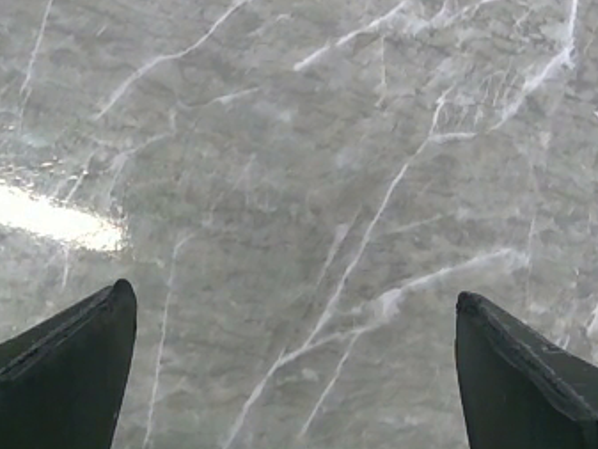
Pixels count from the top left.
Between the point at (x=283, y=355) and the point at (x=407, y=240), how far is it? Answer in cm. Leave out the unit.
9.0
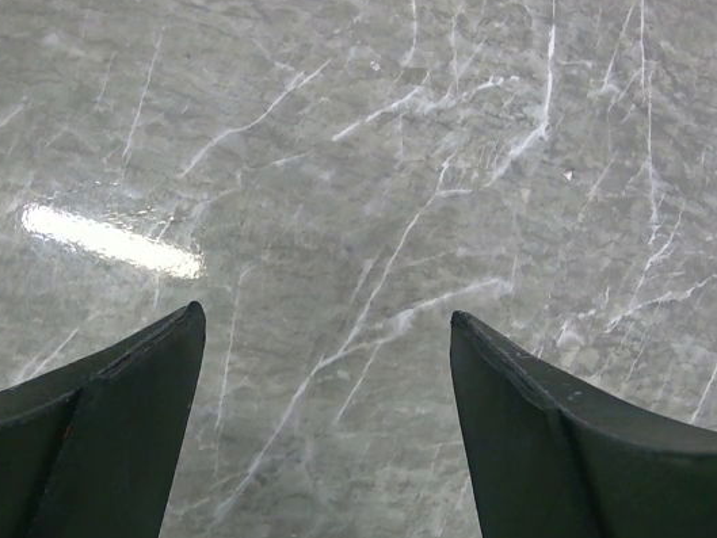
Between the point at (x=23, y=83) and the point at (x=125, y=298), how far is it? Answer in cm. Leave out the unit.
13.6
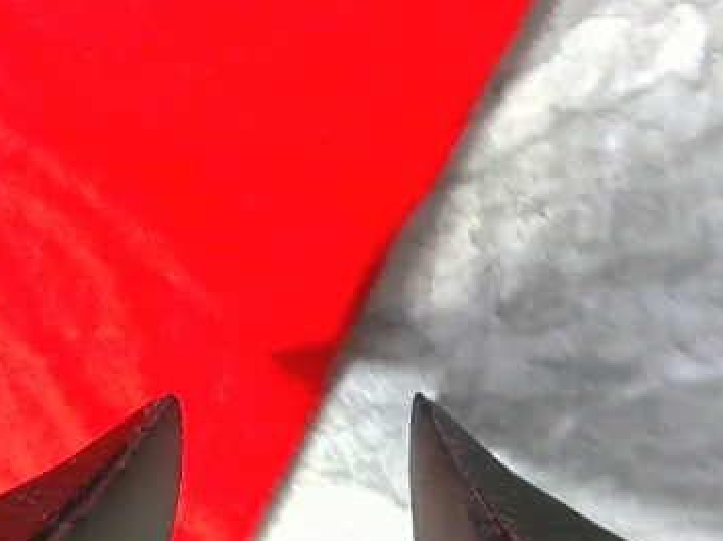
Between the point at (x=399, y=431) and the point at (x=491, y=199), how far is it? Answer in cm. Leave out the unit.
5.2
